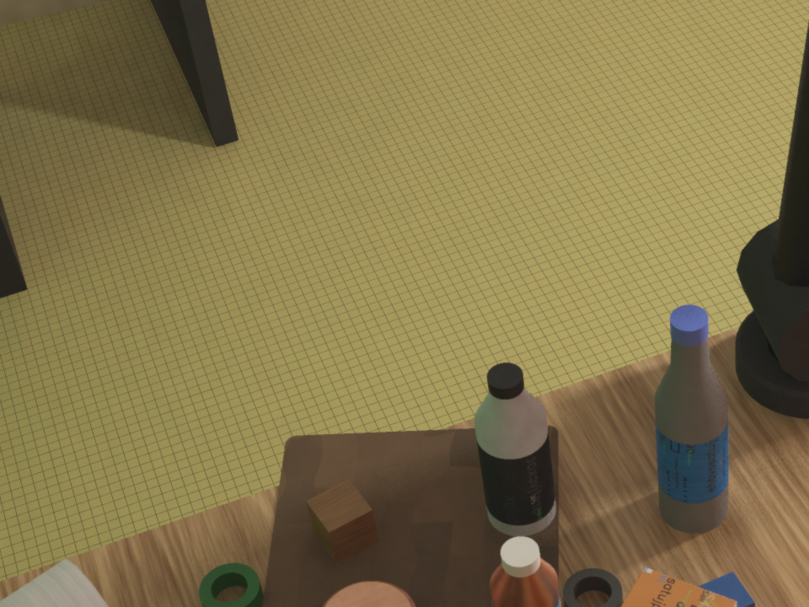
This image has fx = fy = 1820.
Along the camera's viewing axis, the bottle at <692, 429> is 1.48 m out.
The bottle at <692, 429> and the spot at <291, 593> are 0.38 m apart.
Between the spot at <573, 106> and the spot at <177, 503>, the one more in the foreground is the spot at <177, 503>.
